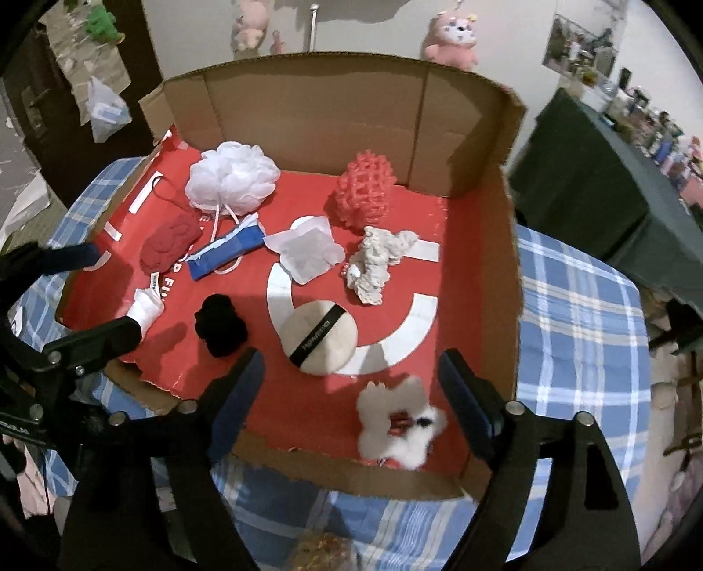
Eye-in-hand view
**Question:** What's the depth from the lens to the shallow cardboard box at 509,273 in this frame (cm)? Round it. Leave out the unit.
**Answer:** 14

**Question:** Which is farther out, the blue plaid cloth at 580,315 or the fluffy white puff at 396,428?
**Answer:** blue plaid cloth

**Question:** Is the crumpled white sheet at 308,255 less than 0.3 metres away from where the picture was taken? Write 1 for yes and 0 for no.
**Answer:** 1

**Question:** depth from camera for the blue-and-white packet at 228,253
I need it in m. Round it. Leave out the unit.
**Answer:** 0.21

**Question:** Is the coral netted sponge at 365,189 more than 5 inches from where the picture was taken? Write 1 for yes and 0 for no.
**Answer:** 1

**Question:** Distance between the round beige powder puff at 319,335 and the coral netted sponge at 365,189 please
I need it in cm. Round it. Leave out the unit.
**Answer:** 11

